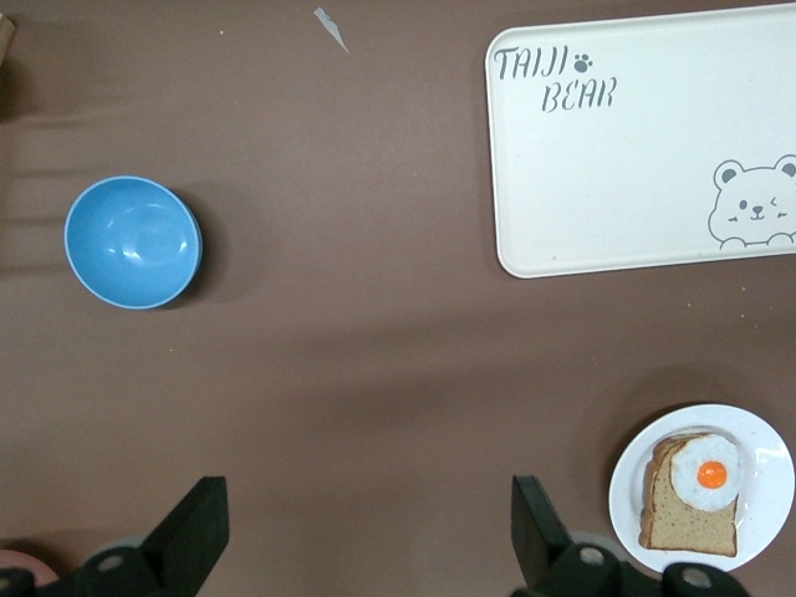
Q1. I'm curious how wide the fried egg is. (in cm) Digits only.
A1. 8.1

